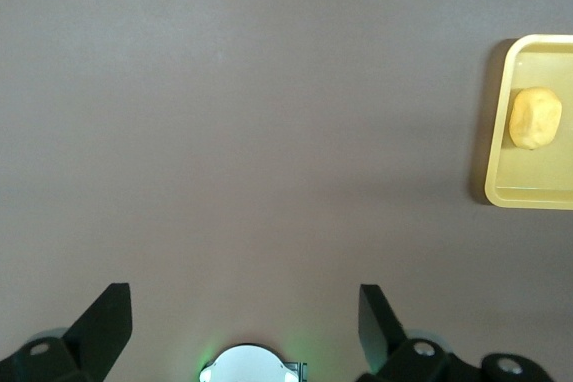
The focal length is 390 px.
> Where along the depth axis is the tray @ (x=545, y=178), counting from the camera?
61.0 centimeters
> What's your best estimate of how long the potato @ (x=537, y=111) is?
9.0 centimeters
